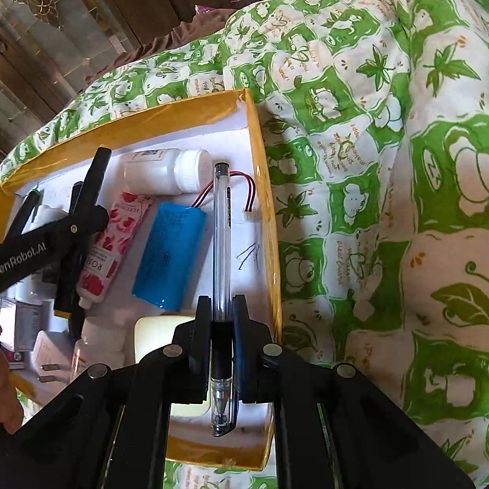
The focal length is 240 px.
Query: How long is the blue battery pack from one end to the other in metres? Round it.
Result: Approx. 0.06m
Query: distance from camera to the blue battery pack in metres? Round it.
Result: Approx. 0.14m
